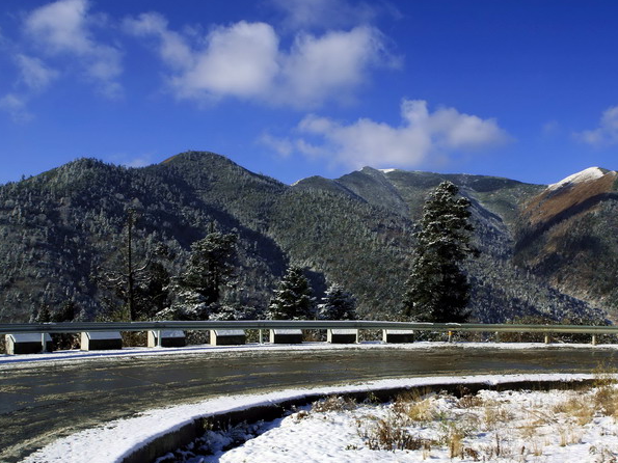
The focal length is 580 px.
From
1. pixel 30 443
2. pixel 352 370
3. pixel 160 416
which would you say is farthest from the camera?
pixel 352 370

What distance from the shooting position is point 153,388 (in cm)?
1170

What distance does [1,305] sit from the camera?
7313cm

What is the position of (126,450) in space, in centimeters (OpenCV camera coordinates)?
(-208, 251, 685)

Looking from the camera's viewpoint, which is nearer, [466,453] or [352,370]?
[466,453]

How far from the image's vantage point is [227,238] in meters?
44.0

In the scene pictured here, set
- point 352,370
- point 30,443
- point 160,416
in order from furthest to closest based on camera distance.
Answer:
point 352,370 > point 160,416 > point 30,443

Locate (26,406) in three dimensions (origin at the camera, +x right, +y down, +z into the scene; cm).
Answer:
(-451, 282, 976)

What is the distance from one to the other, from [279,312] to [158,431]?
37.1 m

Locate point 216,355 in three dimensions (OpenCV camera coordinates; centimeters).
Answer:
(-275, 375, 1780)

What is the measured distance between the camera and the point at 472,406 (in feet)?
36.7

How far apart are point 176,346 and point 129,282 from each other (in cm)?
1523

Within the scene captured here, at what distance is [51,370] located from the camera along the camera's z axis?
14119mm

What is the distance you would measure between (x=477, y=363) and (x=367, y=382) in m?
5.44

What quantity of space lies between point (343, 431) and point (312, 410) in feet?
3.95

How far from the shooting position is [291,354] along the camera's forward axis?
18500 millimetres

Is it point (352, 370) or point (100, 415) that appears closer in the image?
point (100, 415)

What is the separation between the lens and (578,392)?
1268 cm

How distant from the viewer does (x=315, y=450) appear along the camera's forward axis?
8157 millimetres

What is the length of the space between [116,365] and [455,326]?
46.5 ft

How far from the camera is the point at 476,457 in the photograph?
7.43m

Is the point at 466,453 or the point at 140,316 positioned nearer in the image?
the point at 466,453

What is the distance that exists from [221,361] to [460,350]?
913 centimetres
